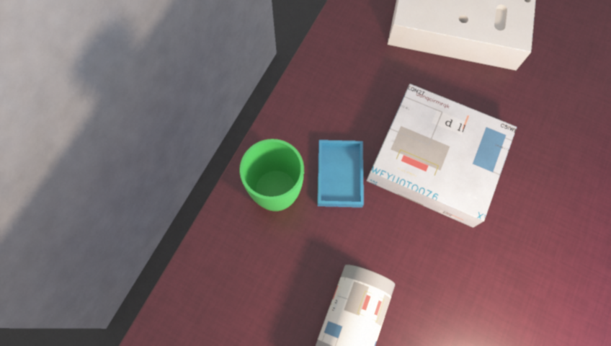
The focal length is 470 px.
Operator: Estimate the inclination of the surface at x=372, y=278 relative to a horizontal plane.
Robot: 2°
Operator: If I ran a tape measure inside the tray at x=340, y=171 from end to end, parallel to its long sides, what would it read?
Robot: 79 millimeters
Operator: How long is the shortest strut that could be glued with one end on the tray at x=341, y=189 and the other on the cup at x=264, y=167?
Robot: 24 millimeters
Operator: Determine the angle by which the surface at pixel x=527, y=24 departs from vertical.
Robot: 90°
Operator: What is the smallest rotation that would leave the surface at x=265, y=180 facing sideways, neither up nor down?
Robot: 89°
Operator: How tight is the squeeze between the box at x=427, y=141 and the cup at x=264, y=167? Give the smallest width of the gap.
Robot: 85 millimeters
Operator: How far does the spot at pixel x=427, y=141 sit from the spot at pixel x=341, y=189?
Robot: 124 millimeters
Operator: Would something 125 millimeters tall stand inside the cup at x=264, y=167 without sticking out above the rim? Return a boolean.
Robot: false
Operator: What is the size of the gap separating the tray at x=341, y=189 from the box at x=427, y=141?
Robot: 6 millimeters
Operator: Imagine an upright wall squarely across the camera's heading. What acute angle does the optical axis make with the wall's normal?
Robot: 71°
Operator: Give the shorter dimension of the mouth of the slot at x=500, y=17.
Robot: 15 millimeters
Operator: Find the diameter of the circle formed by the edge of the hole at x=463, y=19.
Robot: 13 millimeters
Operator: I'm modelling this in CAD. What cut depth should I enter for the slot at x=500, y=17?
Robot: 8 millimeters
